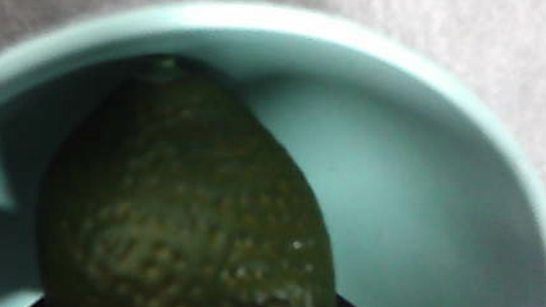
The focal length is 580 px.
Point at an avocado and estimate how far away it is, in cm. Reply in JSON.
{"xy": [186, 270], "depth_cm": 8.3}
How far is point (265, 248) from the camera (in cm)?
8.7
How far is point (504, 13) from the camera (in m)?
0.143
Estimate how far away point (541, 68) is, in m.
0.149
